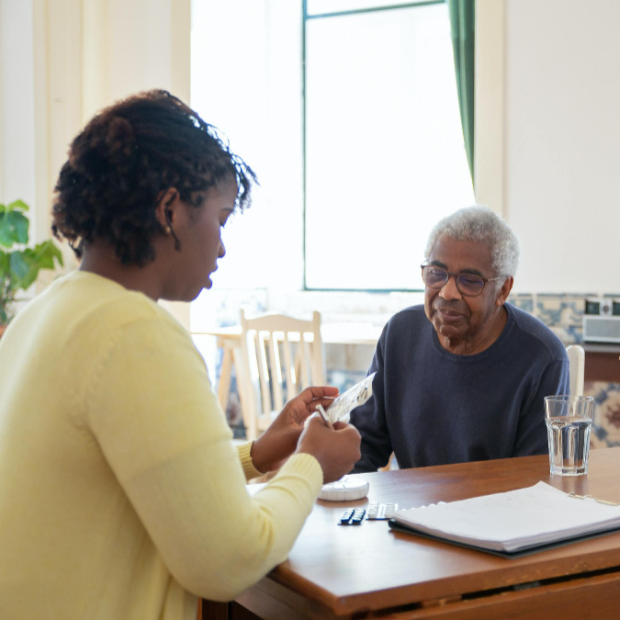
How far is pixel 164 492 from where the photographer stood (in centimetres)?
86

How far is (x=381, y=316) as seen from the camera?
200 inches

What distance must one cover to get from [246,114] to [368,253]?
48.0 inches

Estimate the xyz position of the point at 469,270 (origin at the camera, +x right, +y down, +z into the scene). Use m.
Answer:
(0.36, -0.09, 1.88)

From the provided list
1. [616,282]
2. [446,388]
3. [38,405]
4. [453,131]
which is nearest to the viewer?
[38,405]

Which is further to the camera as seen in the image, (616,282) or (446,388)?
(616,282)

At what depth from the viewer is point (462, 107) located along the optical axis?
448 cm

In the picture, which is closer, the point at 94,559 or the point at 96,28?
the point at 94,559

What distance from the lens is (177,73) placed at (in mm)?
4085

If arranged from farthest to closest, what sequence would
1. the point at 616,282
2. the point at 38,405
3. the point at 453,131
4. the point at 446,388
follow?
the point at 453,131, the point at 616,282, the point at 446,388, the point at 38,405

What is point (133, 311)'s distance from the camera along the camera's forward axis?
2.98 ft

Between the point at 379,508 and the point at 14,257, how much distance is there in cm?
287

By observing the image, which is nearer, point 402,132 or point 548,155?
point 548,155

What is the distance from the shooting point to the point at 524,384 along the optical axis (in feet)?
5.96

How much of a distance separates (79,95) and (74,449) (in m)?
3.47

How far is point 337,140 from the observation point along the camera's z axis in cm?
551

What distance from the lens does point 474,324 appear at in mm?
1875

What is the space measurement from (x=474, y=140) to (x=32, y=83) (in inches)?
87.8

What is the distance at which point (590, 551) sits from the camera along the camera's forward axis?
41.8 inches

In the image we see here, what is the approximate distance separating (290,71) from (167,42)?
1.69 m

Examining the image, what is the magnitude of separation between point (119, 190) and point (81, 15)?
3.43 m

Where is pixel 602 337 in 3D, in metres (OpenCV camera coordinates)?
(1.28, 0.12, 3.69)

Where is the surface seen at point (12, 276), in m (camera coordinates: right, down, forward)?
(-1.32, -0.15, 3.72)
